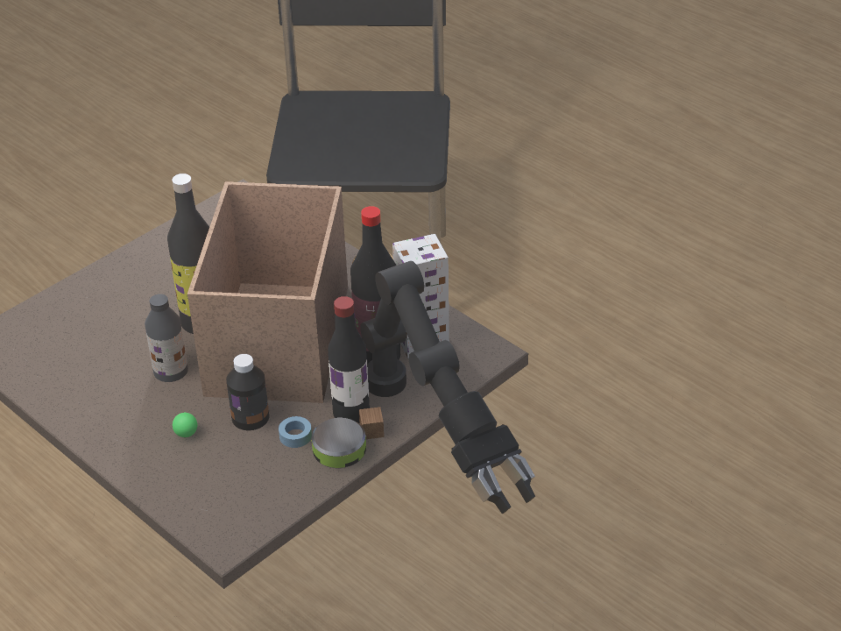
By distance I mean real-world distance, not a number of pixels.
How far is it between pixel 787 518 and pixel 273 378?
1492mm

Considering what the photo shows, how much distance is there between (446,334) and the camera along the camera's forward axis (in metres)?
2.581

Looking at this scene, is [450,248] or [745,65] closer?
[450,248]

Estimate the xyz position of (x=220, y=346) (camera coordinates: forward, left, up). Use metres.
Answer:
(2.453, 0.320, -0.050)

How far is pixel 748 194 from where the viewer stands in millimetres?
4411

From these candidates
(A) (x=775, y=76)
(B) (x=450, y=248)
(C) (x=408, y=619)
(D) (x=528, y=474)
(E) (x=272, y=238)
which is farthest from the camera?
(A) (x=775, y=76)

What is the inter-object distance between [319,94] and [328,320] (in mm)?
1604

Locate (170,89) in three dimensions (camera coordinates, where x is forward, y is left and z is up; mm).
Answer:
(4904, 799, 721)

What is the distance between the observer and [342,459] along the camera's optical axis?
2.383m

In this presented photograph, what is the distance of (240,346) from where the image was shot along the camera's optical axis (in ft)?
8.034

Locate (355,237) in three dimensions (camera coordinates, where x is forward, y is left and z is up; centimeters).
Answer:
(429.3, 18.3, 21.7)

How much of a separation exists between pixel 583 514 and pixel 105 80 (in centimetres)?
235.6

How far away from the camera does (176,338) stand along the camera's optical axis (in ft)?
8.236

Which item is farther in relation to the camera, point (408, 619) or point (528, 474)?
point (408, 619)

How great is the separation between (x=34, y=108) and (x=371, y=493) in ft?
6.563

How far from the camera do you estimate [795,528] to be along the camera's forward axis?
3446 millimetres

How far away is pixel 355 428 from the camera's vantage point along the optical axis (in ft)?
7.924

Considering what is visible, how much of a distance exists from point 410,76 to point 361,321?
8.352ft

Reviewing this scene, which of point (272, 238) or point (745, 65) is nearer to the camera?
point (272, 238)

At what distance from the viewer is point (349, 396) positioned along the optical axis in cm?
243.3

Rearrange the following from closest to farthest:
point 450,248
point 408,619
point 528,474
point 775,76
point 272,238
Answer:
point 528,474, point 272,238, point 408,619, point 450,248, point 775,76

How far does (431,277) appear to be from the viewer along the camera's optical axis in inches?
98.09

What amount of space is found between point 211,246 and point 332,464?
417 millimetres
